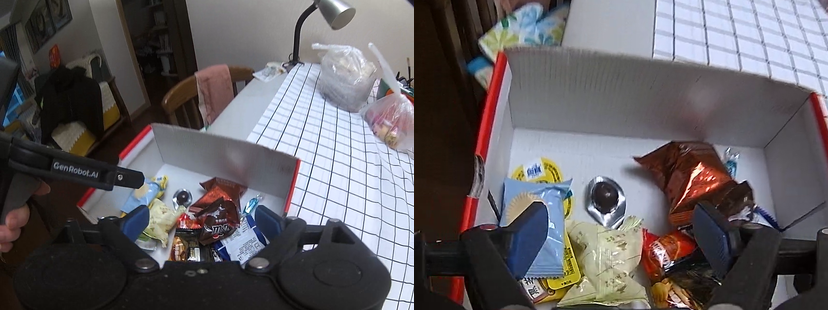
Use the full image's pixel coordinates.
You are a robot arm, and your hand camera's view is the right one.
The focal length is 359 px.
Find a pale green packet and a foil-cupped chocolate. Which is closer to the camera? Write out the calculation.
Pale green packet: pixel (610, 263), depth: about 24.3 cm
Foil-cupped chocolate: pixel (604, 198), depth: about 31.5 cm
Compare the depths: 24.3 < 31.5
Closer to the camera: pale green packet
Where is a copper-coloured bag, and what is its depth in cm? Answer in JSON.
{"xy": [692, 178], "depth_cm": 28.3}
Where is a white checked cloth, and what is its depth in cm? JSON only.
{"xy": [768, 20], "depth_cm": 53.8}
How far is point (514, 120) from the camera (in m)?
0.333
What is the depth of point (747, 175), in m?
0.363
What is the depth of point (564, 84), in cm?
29.6
